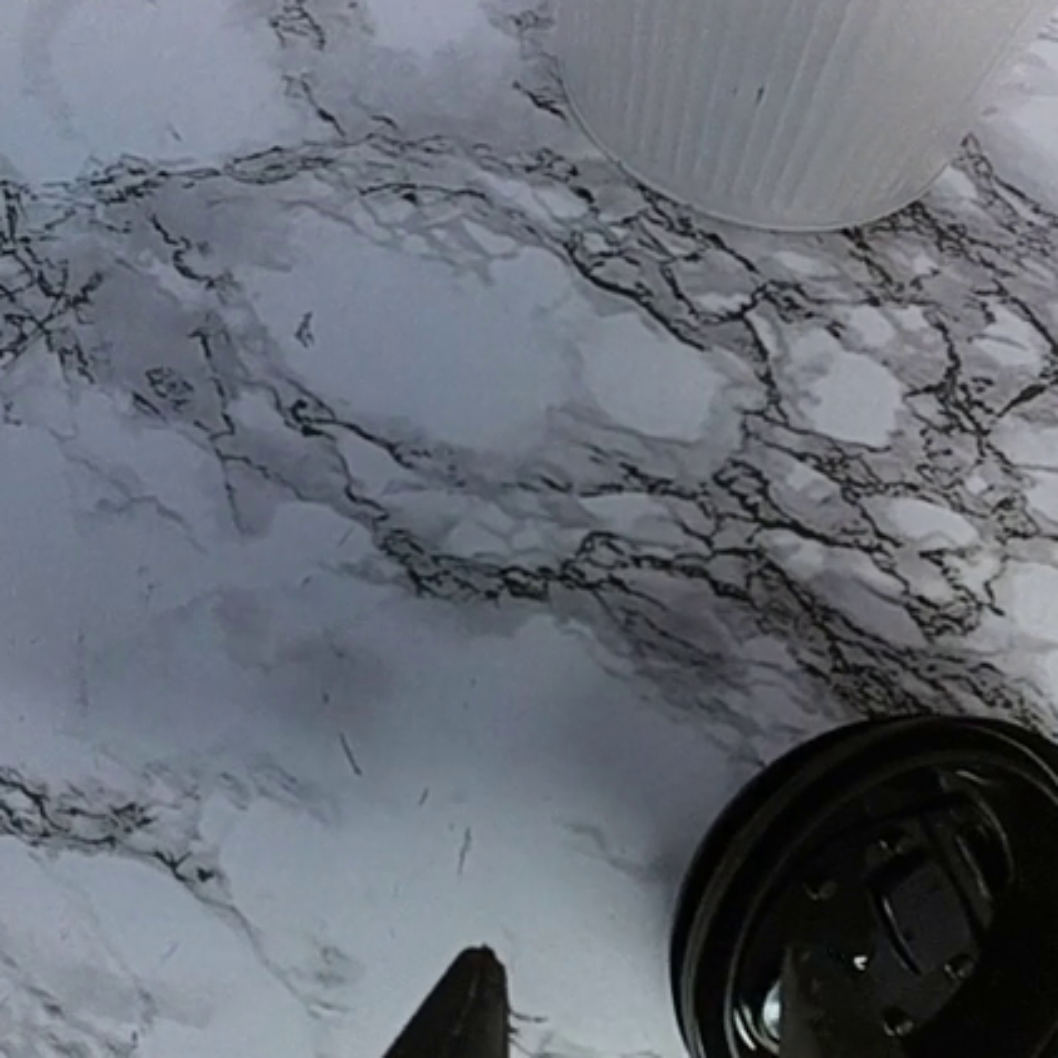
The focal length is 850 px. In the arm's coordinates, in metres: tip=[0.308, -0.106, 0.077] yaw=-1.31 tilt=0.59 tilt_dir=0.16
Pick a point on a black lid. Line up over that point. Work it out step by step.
Black lid: at (933, 850)
Going straight down, the gripper lands at: (620, 860)
Offset right in the image ~ 0.057 m
Offset up in the image ~ 0.003 m
Image right, in the arm's axes = (cos(yaw), sin(yaw)) = (cos(-1.31), sin(-1.31)) = (0.258, -0.966)
Image up, in the arm's axes = (-sin(yaw), cos(yaw)) = (0.966, 0.258)
Move = offset right * image right + offset up * image up = 0.057 * (0.258, -0.966) + 0.003 * (0.966, 0.258) = (0.018, -0.054) m
Target = tip + move = (0.308, -0.106) + (0.018, -0.054) = (0.326, -0.160) m
Length of the move = sqrt(0.018**2 + (-0.054)**2) = 0.057 m
Already lined up (within 0.02 m)? 0.057 >= 0.02, so no
